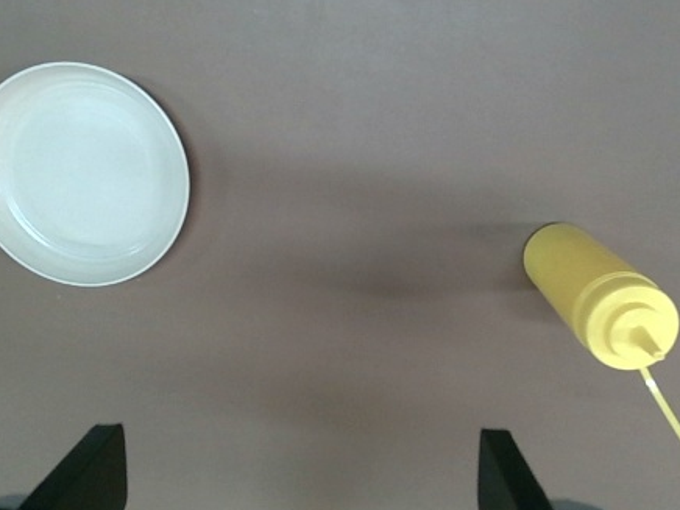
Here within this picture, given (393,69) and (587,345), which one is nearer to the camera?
(587,345)

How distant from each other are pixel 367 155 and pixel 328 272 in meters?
0.115

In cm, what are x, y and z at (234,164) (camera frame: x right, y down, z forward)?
(-9.5, -8.2, 54.3)

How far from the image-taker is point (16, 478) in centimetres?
64.7

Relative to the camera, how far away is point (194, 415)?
61.8 cm

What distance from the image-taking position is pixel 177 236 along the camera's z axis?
1.856ft

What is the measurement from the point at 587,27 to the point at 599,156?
112mm

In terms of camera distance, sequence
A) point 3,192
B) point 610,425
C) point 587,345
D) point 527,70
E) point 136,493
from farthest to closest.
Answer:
1. point 136,493
2. point 610,425
3. point 3,192
4. point 527,70
5. point 587,345

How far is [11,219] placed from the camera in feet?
1.824

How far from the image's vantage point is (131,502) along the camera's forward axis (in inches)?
25.61

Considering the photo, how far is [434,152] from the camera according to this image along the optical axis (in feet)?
1.745

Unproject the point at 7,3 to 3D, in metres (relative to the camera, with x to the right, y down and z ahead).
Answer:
(-0.288, -0.218, 0.511)

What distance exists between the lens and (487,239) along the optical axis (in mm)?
553

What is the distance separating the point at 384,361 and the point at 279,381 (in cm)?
10.5

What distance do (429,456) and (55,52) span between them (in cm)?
52.1

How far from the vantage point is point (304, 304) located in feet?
1.898

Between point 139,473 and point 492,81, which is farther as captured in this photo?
point 139,473

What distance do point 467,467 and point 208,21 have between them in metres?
0.495

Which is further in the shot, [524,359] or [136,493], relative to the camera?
[136,493]

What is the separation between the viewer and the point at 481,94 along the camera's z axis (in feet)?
1.692

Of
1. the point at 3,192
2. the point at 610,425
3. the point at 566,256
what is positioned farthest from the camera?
the point at 610,425

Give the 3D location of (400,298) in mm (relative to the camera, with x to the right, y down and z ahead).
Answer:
(57, 41, 573)

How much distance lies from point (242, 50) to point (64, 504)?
0.454m
